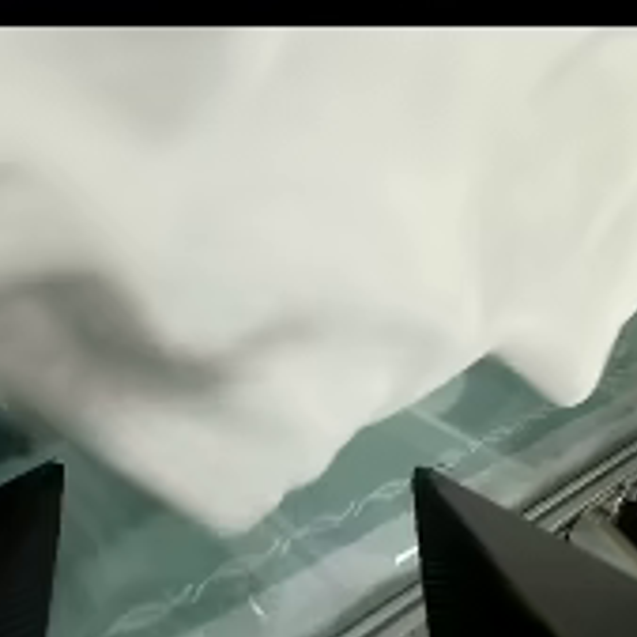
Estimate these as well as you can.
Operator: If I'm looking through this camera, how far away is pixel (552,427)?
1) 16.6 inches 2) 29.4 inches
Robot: 1) 16.6 inches
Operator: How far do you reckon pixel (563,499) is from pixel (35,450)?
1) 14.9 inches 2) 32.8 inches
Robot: 1) 14.9 inches
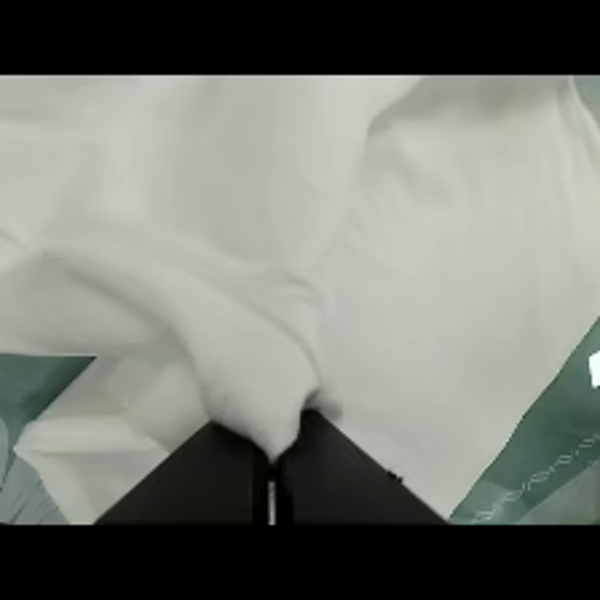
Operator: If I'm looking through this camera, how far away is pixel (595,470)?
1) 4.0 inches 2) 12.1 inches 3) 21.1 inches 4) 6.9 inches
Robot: 3) 21.1 inches
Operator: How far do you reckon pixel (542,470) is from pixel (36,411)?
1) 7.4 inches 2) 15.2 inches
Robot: 2) 15.2 inches
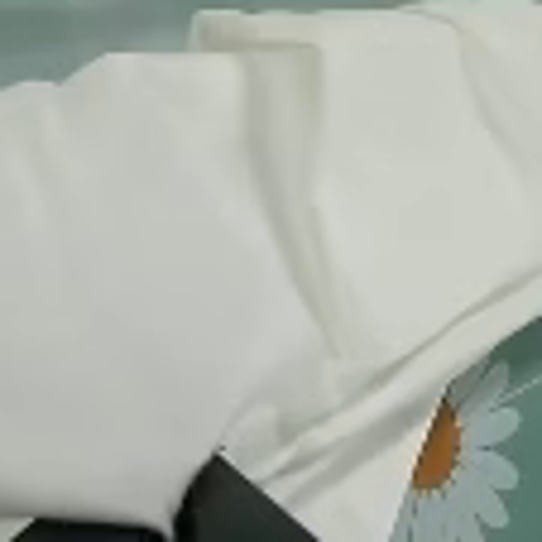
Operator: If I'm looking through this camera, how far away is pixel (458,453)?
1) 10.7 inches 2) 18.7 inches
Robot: 2) 18.7 inches
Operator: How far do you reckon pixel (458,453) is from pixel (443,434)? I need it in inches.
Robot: 0.5 inches
